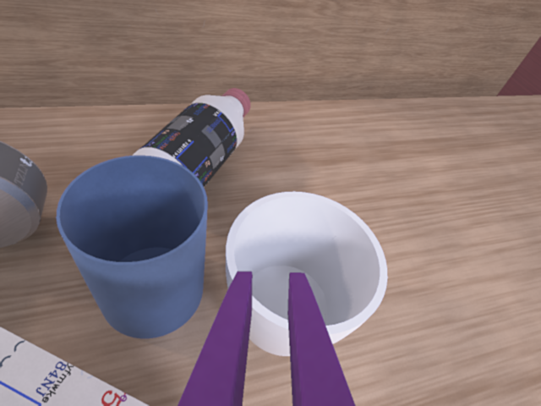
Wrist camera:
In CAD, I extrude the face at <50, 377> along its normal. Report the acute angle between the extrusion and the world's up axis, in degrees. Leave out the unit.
0
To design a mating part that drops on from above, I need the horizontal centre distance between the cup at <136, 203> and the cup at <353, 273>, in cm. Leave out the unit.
9.4
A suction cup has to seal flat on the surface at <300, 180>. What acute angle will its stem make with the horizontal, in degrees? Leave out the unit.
90
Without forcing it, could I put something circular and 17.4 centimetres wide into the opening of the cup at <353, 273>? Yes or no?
no
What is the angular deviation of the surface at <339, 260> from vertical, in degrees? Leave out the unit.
10
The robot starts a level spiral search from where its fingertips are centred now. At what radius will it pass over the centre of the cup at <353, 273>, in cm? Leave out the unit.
5.8
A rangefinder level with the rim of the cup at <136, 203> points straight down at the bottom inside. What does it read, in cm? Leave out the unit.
9.2
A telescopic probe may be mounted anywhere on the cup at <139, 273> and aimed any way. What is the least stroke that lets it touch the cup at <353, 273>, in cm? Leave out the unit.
1.2
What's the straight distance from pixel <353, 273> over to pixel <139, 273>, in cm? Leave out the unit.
13.5
